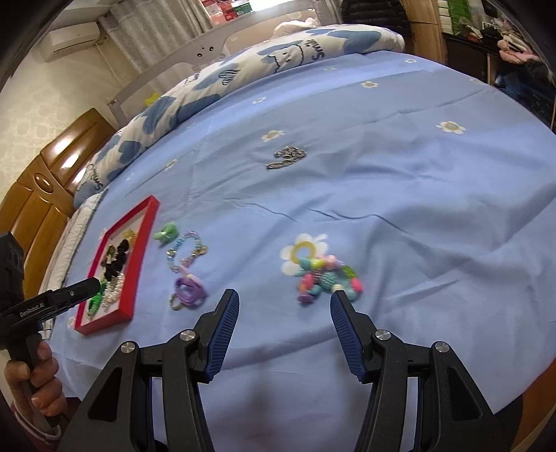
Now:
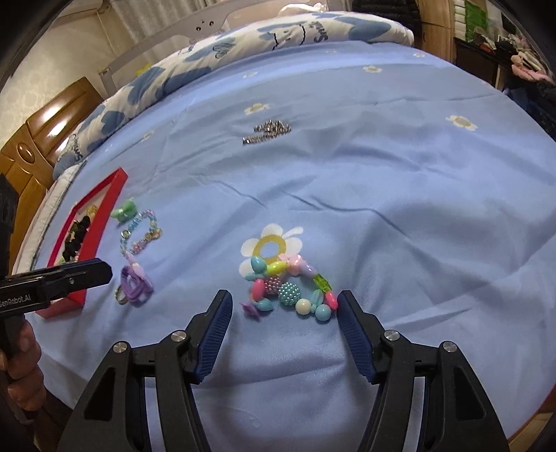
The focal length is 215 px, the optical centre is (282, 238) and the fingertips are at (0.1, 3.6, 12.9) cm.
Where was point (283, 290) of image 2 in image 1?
[324, 280]
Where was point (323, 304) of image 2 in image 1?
[350, 287]
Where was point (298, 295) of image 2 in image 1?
[334, 282]
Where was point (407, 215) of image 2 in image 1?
[404, 215]
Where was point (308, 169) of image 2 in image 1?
[325, 188]
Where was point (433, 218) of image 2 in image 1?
[424, 216]
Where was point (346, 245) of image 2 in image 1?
[359, 243]
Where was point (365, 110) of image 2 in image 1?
[367, 130]
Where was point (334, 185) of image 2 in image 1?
[347, 199]
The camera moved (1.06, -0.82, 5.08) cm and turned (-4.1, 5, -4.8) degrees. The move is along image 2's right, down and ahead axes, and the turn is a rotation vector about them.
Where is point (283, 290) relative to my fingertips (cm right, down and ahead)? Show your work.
Same point in image 1: (324, 280)
Lens distortion: small
With the camera's turn undone = (324, 280) rotated by (4.1, -5, 4.8) degrees = (302, 266)
Disparity in y = 266 - 290 = -24 px
Pixels from centre = 266 - 238 = 28 px
Depth = (focal length · move down - pixels from centre · move ahead) / disparity = (215 · (-0.82) - 28 · 5.08) / (-24) = (-176.3 - 142.24) / (-24) = -318.54 / (-24) = 13.3 cm
Right of the camera = (x - centre x) · depth / focal length = (283 - 282) · 13.3 / 215 = 0.1 cm
Down from the camera = (y - centre y) · depth / focal length = (290 - 238) · 13.3 / 215 = 3.2 cm
Offset = (right, down, depth) - fingertips = (0.1, 3.2, 13.3) - (0.1, 3.6, 12.9) = (0.0, -0.4, 0.4) cm
Between the fingers? yes
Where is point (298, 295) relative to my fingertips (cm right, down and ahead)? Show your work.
Same point in image 1: (334, 282)
Lens distortion: small
With the camera's turn undone = (334, 282) rotated by (4.1, -5, 4.8) degrees = (311, 269)
Disparity in y = 269 - 295 = -26 px
Pixels from centre = 269 - 238 = 31 px
Depth = (focal length · move down - pixels from centre · move ahead) / disparity = (215 · (-0.82) - 31 · 5.08) / (-26) = (-176.3 - 157.48) / (-26) = -333.78 / (-26) = 12.8 cm
Right of the camera = (x - centre x) · depth / focal length = (298 - 282) · 12.8 / 215 = 1.0 cm
Down from the camera = (y - centre y) · depth / focal length = (295 - 238) · 12.8 / 215 = 3.4 cm
Offset = (right, down, depth) - fingertips = (1.0, 3.4, 12.8) - (0.1, 3.6, 12.9) = (0.9, -0.2, -0.1) cm
Between the fingers? yes
